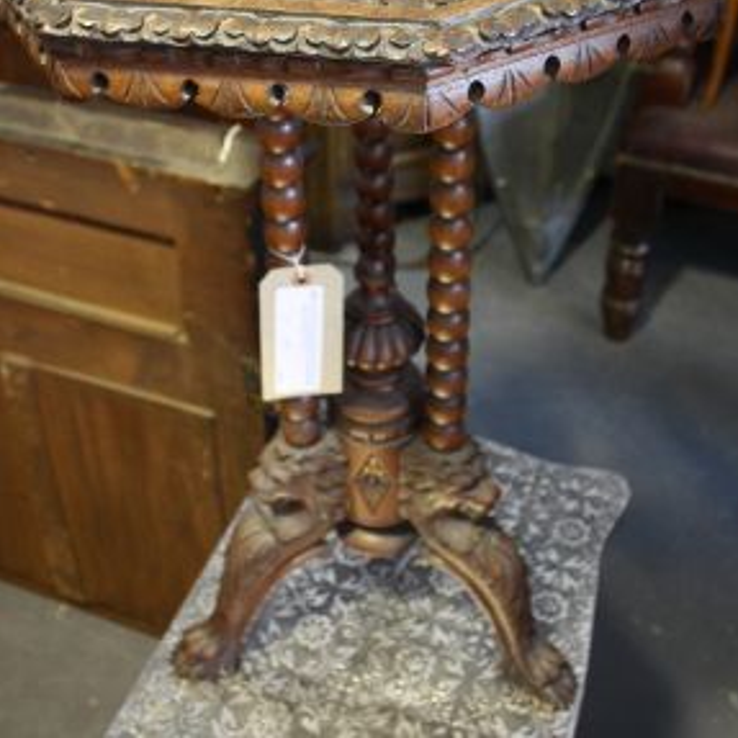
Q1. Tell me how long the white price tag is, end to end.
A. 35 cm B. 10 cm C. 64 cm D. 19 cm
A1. B. 10 cm

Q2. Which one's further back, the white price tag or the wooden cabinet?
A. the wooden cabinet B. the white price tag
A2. A. the wooden cabinet

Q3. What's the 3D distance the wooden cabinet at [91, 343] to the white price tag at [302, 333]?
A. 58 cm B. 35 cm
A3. A. 58 cm

